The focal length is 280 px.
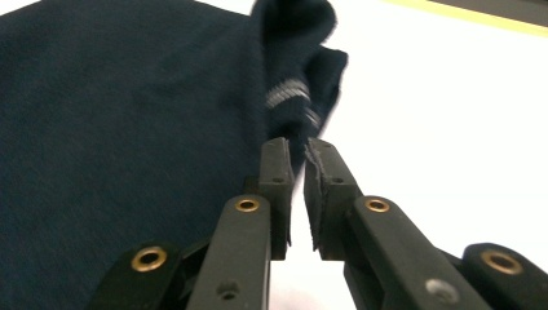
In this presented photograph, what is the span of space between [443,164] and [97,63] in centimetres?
24.5

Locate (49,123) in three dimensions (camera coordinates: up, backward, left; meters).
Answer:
(0.019, -0.169, 0.135)

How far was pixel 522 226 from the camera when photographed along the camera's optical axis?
0.152m

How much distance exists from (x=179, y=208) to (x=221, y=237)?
7.9cm

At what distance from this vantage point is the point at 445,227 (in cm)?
14.8

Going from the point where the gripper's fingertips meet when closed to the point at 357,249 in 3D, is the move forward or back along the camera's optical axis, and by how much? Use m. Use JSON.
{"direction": "back", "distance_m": 0.038}

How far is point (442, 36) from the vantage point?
284 millimetres

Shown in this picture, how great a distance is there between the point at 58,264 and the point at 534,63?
0.386 metres

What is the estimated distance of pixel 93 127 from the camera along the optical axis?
168mm

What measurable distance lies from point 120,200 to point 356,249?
11.5 centimetres

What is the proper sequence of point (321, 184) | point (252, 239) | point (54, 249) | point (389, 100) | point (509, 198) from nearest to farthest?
point (252, 239) → point (321, 184) → point (54, 249) → point (509, 198) → point (389, 100)

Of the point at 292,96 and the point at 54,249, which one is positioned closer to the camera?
the point at 54,249

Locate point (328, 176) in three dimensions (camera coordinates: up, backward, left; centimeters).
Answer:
(-0.6, -8.2, -1.6)

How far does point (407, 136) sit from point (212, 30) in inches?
6.58

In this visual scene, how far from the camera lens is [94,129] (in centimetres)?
16.7

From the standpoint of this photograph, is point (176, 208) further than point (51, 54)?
No

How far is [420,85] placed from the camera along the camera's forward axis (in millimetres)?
229

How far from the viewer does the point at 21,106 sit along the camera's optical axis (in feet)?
0.571

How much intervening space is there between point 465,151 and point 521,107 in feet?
0.271

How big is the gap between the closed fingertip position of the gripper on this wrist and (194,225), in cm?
5.3

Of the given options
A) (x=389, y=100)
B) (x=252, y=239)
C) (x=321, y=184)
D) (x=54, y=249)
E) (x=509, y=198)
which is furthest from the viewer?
(x=389, y=100)

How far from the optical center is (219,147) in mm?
163

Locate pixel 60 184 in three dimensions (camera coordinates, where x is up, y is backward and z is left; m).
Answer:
(-0.015, -0.145, 0.111)

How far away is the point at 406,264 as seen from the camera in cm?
5.3

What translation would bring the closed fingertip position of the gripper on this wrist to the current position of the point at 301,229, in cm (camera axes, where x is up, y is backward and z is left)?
(-3.0, -2.3, -0.5)

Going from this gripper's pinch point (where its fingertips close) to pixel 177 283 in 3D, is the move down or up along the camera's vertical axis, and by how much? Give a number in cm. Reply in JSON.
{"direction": "down", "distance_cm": 2.0}
